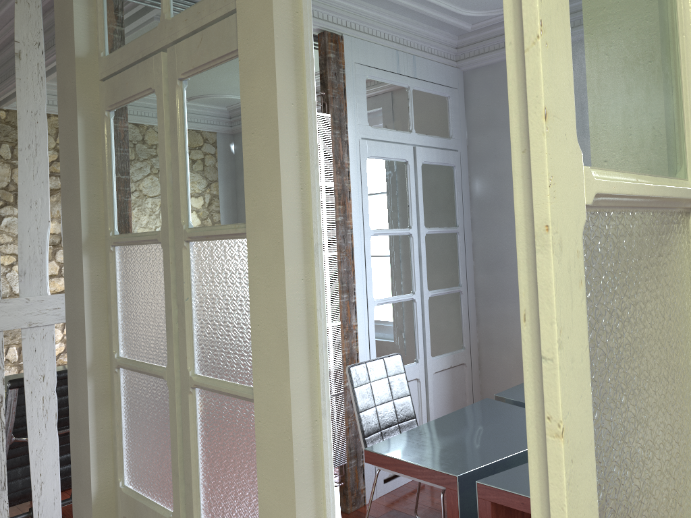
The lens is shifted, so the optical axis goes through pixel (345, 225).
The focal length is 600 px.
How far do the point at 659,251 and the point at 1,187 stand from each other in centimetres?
530

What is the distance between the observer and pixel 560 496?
46 centimetres

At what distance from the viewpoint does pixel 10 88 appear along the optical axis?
4406mm

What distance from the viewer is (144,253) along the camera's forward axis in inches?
77.6

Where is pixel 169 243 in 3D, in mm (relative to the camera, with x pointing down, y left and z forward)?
(56, 541, 1831)

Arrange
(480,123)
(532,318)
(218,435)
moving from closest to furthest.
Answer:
(532,318), (218,435), (480,123)

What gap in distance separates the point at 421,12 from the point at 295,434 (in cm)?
312

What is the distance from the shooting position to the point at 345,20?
362 centimetres

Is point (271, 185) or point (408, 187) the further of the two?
point (408, 187)

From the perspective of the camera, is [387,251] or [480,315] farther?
[480,315]

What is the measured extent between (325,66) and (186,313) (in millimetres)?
2099

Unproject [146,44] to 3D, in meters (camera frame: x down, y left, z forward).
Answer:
(-0.58, 0.64, 1.91)

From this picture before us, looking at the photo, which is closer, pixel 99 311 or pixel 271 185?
pixel 271 185

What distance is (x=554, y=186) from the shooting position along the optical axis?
0.47m

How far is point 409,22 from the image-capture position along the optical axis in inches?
156

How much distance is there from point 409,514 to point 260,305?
251cm

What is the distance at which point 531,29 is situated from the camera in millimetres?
466

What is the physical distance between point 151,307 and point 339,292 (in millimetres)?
1609

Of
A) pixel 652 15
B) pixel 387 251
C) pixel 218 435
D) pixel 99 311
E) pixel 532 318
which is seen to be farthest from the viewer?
pixel 387 251

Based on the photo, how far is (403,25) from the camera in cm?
394

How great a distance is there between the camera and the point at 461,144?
443 centimetres

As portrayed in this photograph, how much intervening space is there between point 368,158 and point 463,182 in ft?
3.37

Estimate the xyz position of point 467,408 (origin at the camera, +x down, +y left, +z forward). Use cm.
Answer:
(94, -63, 309)
